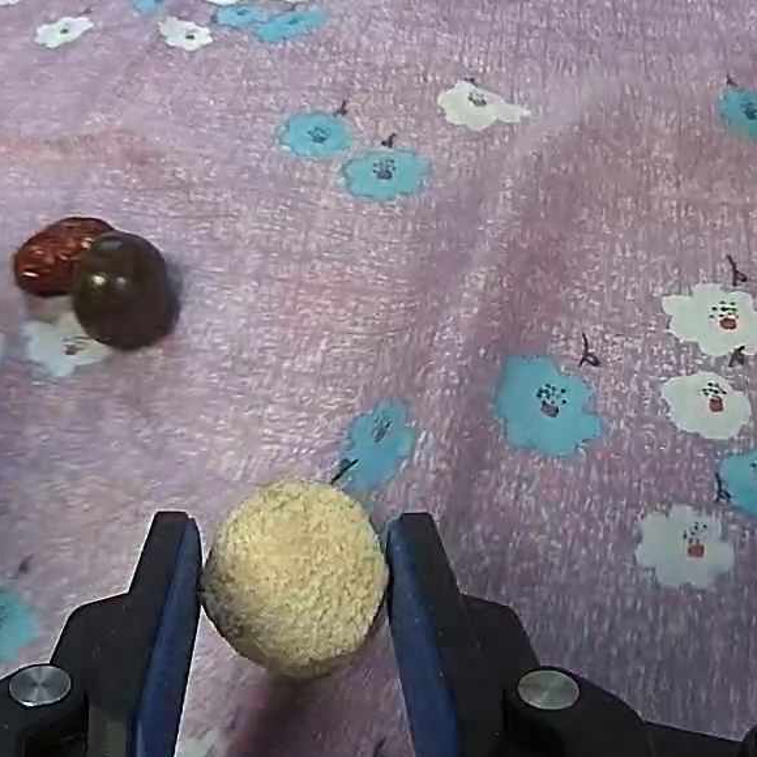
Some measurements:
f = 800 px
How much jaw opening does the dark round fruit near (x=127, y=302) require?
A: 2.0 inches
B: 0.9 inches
B
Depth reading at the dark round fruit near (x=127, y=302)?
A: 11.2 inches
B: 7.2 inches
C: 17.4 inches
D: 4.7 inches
B
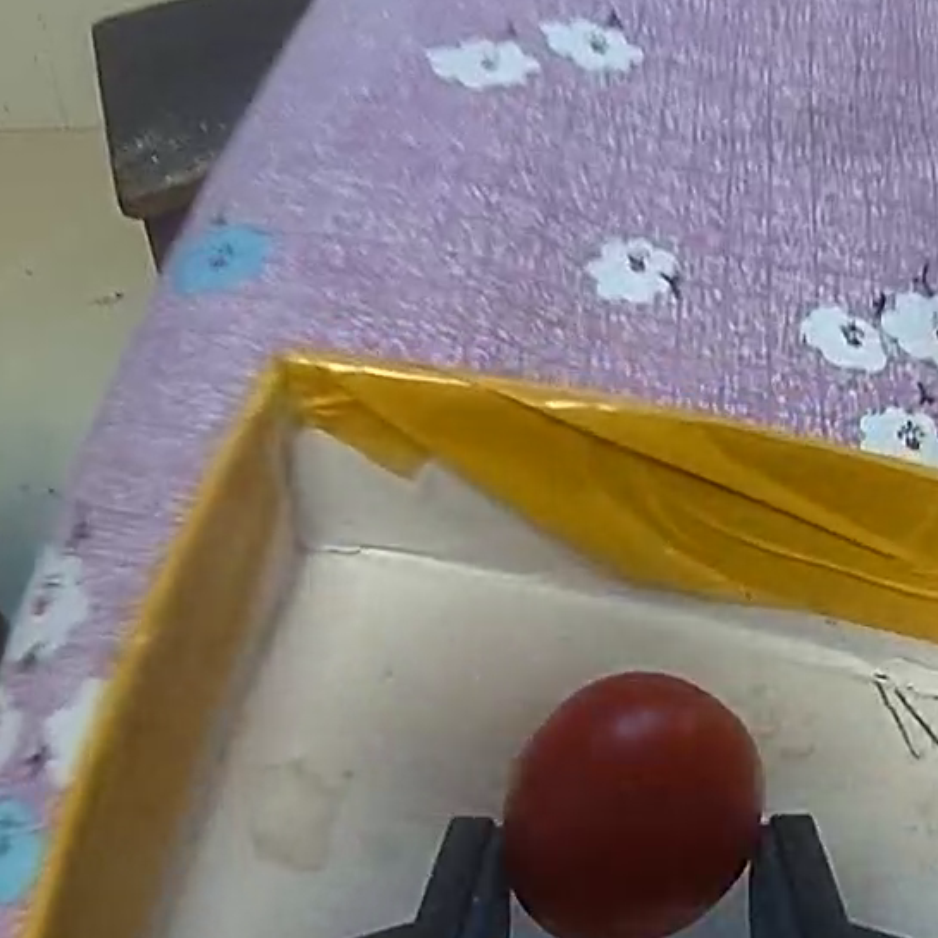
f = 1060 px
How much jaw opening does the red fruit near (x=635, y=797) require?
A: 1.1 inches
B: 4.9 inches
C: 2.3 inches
A
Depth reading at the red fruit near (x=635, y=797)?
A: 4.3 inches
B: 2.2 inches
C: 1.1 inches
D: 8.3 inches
A
